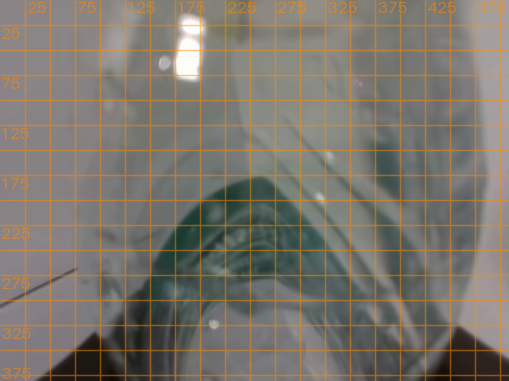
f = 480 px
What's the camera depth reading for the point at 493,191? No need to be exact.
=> The point at 493,191 sits about 28 cm away.
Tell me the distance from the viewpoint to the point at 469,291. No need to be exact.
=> 35 cm or so.
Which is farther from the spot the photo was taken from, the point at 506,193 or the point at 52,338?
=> Looks like the point at 52,338.
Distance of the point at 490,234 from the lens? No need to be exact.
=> It's 30 cm away.
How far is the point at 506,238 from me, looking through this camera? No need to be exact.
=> The camera is 28 cm from the point at 506,238.
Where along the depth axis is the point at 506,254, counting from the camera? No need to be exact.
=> About 29 cm from the camera.
